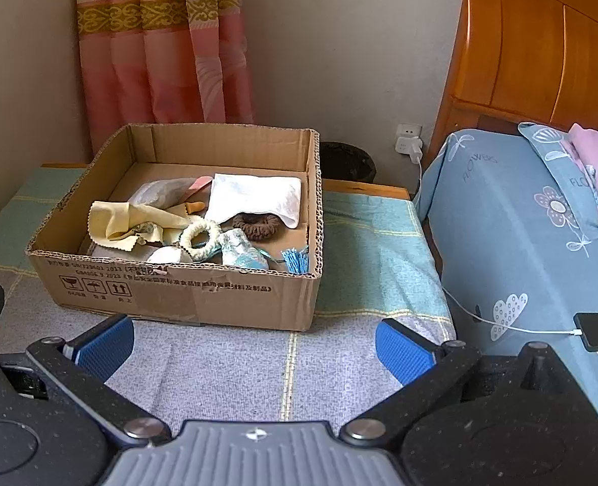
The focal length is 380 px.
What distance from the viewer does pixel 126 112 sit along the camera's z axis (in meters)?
0.669

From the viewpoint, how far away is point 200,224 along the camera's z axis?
1.206 ft

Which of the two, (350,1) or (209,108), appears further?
(350,1)

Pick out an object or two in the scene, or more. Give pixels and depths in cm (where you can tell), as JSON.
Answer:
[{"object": "open cardboard box", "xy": [188, 295], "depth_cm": 28.8}, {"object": "white cloth", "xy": [256, 196], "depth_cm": 42.3}, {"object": "charging cable", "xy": [578, 332]}, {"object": "blue tassel", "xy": [297, 260], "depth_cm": 36.0}, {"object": "white scrunchie", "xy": [201, 239], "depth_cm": 37.2}, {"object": "brown scrunchie", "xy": [256, 227], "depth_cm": 37.1}]

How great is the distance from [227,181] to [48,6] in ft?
1.577

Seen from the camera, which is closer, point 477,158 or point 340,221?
point 340,221

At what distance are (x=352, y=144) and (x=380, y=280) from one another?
916mm

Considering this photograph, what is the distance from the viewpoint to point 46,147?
0.539m

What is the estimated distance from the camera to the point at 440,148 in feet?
3.440

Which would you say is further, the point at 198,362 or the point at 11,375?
the point at 198,362

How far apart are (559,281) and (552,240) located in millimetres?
120

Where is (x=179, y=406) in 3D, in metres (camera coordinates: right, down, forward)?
(-0.091, 0.129, 0.264)

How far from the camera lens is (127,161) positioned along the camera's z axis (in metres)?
0.450

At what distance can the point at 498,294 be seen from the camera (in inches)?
27.68

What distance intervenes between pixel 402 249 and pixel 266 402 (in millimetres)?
234

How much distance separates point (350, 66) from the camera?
3.394ft

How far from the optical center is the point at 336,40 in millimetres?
978

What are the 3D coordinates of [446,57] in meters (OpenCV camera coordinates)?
(0.473, -0.565, 1.000)
